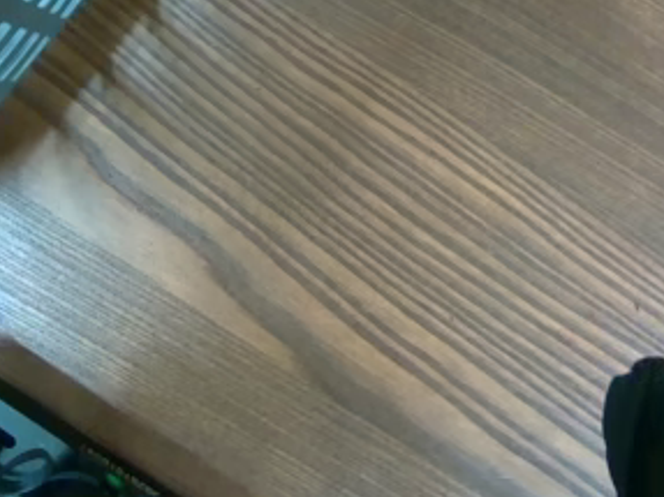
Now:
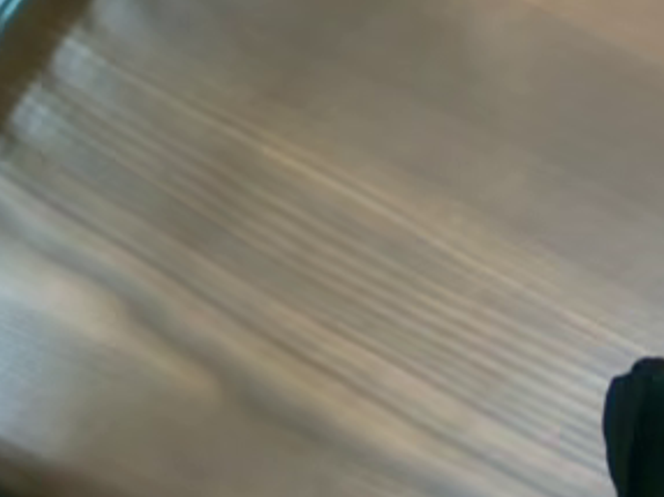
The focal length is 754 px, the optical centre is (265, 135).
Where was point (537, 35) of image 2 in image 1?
out of view
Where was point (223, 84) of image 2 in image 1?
[335, 45]
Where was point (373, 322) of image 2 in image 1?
[461, 317]
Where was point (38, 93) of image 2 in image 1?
[141, 35]
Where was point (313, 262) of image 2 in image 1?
[406, 246]
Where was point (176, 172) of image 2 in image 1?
[275, 133]
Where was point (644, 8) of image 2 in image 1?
out of view
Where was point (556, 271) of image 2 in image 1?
out of view
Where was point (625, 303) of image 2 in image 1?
out of view
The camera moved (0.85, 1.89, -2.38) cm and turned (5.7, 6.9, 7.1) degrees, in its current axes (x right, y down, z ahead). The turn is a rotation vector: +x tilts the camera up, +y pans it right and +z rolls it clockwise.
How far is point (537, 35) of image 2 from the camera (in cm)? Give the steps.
Same point in image 1: out of view, so can't triangulate
Depth by eye: about 42.4 cm
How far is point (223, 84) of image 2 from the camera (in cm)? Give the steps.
Same point in image 1: (335, 45)
Lens distortion: small
Without the rotation = (335, 45) rotated by (-5.7, -6.9, -7.1) degrees = (237, 118)
Disparity in y = 118 - 84 = 34 px
Pixels from centre = 118 - 135 = -17 px
Depth = (focal length * move down - pixels from centre * move ahead) / disparity = (754 * 1.89 - (-17) * (-2.38)) / 34 = (1425.06 - 40.46) / 34 = 1384.6 / 34 = 40.7 cm
